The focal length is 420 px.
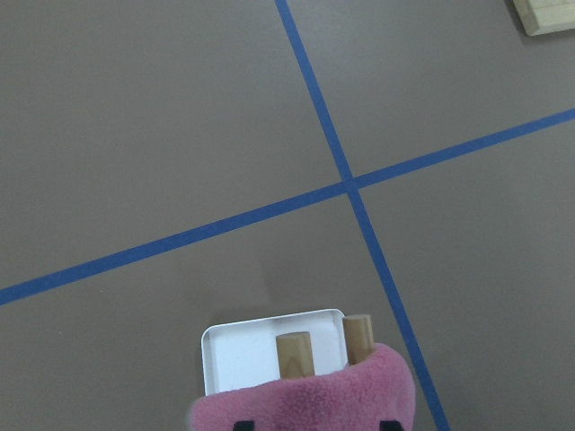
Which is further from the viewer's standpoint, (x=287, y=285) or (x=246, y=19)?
(x=246, y=19)

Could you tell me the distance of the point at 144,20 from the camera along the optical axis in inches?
12.76

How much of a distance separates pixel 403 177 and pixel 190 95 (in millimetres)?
185

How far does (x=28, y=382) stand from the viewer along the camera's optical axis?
10.35 inches

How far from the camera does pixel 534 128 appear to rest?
0.39 metres

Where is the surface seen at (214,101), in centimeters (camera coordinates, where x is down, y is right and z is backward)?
(-9.0, -5.7, -32.5)

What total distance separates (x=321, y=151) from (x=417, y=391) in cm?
20.1

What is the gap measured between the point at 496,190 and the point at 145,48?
12.46 inches

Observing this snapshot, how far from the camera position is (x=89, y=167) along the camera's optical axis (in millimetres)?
295

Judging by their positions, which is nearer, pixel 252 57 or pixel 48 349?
pixel 48 349

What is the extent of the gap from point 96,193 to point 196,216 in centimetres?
7.0

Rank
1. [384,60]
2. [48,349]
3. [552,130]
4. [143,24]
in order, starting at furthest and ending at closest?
1. [552,130]
2. [384,60]
3. [143,24]
4. [48,349]

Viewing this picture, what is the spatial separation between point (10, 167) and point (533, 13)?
1.552 ft

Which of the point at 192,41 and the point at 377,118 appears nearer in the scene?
the point at 192,41

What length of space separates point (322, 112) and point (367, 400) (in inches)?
9.32

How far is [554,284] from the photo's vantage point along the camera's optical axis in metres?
0.37

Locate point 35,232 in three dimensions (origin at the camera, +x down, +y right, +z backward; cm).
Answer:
(0.9, -16.9, -28.0)

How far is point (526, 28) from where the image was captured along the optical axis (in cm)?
41.3

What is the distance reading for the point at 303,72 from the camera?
34.8 cm

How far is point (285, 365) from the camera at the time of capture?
18.6cm

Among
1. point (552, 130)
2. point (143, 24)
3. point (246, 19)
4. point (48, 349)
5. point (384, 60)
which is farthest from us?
point (552, 130)

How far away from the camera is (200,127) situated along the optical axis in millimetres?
319

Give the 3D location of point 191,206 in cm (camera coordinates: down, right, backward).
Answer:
(-0.9, -7.0, -30.7)
